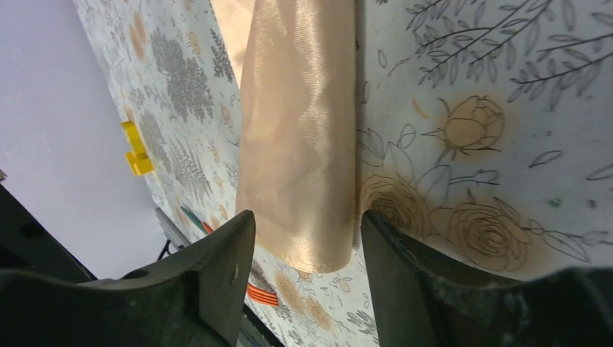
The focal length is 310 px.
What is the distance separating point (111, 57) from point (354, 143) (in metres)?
0.54

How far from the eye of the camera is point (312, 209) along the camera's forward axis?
0.15 meters

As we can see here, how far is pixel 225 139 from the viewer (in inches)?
10.17

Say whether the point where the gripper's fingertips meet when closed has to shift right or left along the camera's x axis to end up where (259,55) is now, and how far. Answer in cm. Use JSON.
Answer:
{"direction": "left", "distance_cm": 2.1}

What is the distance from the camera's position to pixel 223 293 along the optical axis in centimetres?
9.5

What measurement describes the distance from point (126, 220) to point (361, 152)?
82.7 centimetres

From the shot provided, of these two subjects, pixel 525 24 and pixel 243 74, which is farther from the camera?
pixel 243 74

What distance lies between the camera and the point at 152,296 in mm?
54

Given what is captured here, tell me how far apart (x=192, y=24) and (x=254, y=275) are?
24.7cm

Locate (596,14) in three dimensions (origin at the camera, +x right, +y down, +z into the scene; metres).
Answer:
(0.062, -0.035, 0.067)

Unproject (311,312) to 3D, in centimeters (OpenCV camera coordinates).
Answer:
(0.2, 11.0, 25.3)

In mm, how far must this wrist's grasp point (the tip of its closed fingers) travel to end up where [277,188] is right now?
23

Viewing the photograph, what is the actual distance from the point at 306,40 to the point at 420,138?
0.184 ft

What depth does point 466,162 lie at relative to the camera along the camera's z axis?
103 mm

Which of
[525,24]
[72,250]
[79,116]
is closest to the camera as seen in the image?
[525,24]

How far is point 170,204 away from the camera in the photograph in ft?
1.97

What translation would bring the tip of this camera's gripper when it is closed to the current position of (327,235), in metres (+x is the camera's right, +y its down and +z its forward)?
(0.009, 0.010, 0.002)

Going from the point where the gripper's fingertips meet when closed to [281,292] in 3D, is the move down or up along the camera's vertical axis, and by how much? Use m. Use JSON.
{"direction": "down", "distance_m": 0.090}

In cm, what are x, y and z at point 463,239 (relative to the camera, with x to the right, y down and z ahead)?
(5.7, 2.3, 11.5)

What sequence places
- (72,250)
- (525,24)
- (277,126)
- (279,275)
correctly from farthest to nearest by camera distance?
1. (72,250)
2. (279,275)
3. (277,126)
4. (525,24)

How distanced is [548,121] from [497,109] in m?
0.01

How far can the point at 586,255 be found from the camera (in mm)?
86

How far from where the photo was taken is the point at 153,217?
0.83 meters

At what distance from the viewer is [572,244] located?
88mm

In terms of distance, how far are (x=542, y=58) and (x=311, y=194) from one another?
0.315ft

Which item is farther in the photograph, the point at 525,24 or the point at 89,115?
the point at 89,115

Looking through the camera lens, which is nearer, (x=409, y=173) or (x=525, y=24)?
(x=525, y=24)
